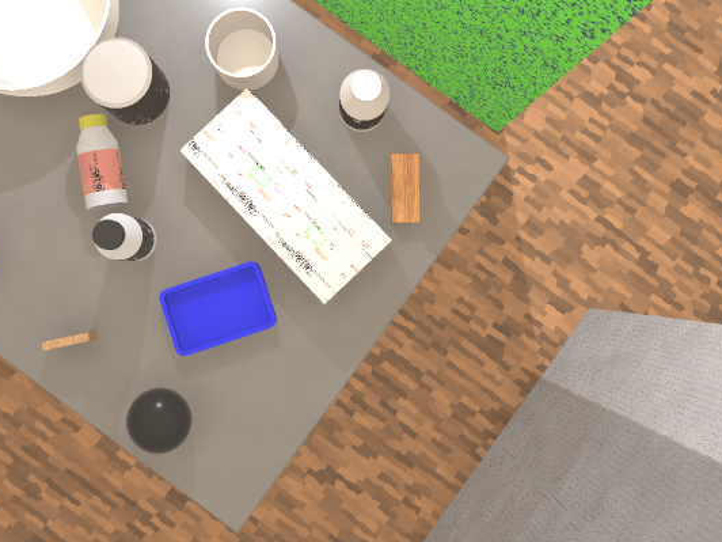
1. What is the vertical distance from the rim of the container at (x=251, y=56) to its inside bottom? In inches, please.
3 inches.
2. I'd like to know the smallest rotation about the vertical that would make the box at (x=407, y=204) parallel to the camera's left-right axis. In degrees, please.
89 degrees.
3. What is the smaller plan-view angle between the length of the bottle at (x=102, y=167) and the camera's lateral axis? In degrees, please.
80 degrees.
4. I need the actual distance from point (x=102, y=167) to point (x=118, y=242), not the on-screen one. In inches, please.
5 inches.
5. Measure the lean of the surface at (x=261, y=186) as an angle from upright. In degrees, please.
90 degrees.
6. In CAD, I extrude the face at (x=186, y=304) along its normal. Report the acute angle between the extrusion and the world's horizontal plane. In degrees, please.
90 degrees.
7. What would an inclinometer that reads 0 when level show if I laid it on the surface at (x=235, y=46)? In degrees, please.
0 degrees.
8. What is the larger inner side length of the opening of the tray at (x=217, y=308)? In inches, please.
4 inches.
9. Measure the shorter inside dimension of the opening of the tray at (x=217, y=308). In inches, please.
3 inches.
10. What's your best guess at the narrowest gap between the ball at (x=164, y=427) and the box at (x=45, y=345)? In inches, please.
3 inches.
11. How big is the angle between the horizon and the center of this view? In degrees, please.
88 degrees.
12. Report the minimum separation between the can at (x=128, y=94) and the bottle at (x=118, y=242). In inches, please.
4 inches.
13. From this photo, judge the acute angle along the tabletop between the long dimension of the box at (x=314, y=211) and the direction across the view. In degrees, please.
47 degrees.
